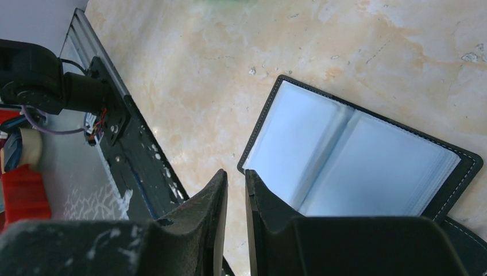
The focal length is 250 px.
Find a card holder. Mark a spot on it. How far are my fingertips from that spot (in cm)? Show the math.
Where the fingertips would meet: at (237, 174), depth ≈ 14.9 cm
Card holder: at (342, 161), depth ≈ 18.7 cm
Ahead = object depth − fingertip depth = 18.7 − 14.9 = 3.8 cm
Right of the fingertips ≈ 7.9 cm
Down from the fingertips ≈ -0.4 cm
Distance = √(ahead² + right² + down²) = √(3.8² + 7.9² + (-0.4)²) = 8.8 cm
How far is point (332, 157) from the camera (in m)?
0.193
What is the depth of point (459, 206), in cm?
15.2
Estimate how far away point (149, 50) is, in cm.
38.3
